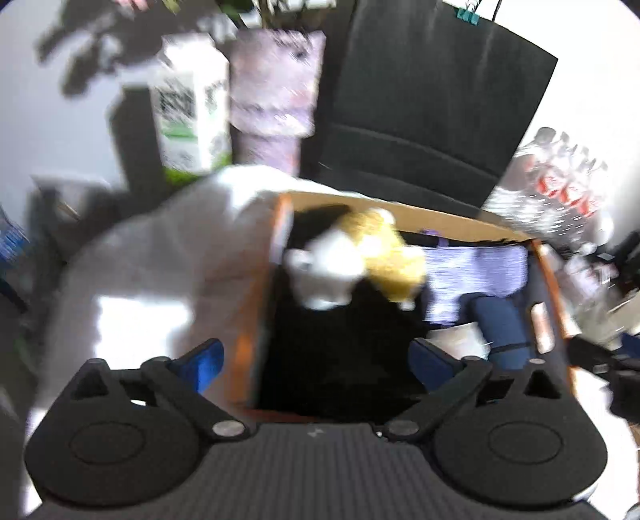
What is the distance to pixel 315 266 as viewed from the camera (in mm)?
263

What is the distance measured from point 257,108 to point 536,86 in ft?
1.14

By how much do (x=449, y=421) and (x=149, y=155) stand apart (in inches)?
27.14

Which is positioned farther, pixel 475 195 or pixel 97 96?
pixel 97 96

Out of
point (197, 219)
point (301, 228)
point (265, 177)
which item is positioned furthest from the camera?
point (265, 177)

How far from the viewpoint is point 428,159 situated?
0.36 m

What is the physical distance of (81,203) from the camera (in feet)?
2.24

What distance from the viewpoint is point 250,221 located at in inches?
13.16

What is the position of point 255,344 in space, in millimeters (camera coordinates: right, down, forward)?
(-46, 56, 214)

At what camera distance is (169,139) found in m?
0.32

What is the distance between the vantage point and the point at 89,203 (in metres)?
0.68

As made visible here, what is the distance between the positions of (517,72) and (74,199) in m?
1.07

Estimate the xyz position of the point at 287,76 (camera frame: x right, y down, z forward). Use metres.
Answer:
(-0.035, -0.224, 0.298)

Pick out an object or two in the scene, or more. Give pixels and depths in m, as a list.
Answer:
- orange-edged cardboard box (448,219): 0.314 m
- dark blue roll (499,324): 0.263 m
- lilac knitted pouch (476,276): 0.306 m

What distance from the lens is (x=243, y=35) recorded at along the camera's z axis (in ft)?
0.86

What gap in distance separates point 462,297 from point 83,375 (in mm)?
322

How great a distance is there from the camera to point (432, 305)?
0.29 meters

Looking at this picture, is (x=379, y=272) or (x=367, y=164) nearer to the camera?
(x=379, y=272)
